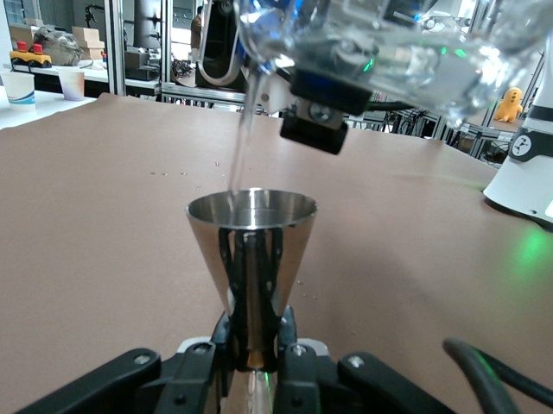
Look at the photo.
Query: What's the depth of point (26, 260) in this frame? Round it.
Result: 12 in
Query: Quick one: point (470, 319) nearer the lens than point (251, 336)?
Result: no
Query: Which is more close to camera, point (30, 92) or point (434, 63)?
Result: point (434, 63)
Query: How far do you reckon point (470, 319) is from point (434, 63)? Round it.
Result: 10 in
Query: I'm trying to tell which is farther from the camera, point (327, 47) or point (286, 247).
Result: point (327, 47)
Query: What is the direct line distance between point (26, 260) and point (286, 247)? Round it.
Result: 12 in
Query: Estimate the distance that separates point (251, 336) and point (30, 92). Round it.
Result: 40 in
